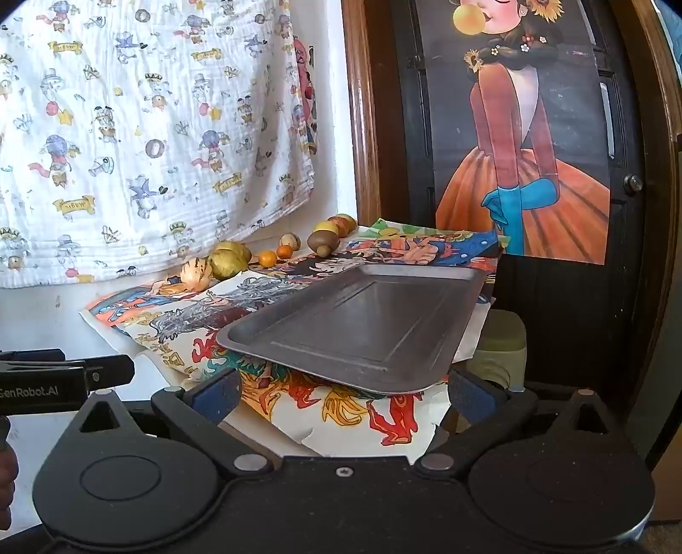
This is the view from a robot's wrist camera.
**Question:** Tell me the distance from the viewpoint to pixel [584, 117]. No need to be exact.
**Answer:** 64 cm.

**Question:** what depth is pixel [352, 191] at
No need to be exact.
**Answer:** 90 cm.

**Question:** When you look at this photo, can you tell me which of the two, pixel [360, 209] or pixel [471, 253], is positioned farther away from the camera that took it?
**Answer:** Pixel [360, 209].

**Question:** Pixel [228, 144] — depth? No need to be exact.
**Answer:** 55 cm.

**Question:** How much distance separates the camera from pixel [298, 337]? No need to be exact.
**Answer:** 29 cm.

